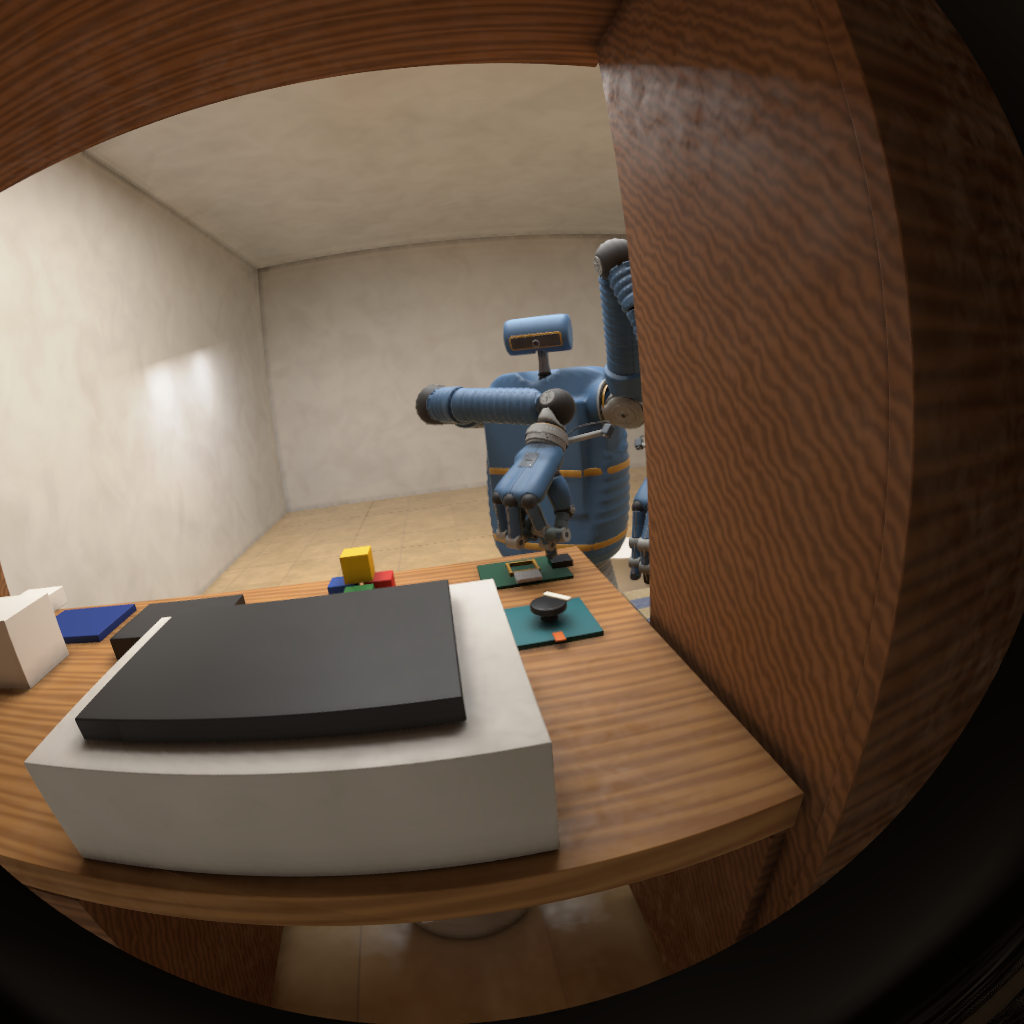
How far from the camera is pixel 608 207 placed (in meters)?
4.786

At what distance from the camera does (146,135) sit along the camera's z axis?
6.332 feet

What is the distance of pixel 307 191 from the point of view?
136.18 inches

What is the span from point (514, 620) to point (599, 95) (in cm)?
322.2

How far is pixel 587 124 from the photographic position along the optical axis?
9.490ft

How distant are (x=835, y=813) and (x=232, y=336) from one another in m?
5.546

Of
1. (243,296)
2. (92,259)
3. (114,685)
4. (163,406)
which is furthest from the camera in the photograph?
(243,296)

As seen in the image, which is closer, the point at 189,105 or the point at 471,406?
the point at 189,105

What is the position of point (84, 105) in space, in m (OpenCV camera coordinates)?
(-0.660, -0.627, 0.439)

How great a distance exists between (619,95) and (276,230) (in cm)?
480.4

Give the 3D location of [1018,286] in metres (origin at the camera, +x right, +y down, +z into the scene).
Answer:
(0.431, -0.192, 0.268)

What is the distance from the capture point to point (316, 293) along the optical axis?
5.490 m

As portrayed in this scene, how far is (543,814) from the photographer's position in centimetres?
38.1

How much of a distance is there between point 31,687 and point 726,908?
1213 millimetres

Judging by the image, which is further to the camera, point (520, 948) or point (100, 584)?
point (100, 584)

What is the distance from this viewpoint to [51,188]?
62.92 inches

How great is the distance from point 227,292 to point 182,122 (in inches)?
102.25

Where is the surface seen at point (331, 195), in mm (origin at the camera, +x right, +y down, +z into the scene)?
(-1503, -2635, 3655)

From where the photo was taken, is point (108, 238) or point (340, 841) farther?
point (108, 238)

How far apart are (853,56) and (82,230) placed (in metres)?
3.429

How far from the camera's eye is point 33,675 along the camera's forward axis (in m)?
0.661

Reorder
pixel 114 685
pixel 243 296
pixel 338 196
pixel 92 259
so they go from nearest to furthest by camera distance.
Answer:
1. pixel 114 685
2. pixel 92 259
3. pixel 338 196
4. pixel 243 296

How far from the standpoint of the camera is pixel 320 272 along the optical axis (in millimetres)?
5438
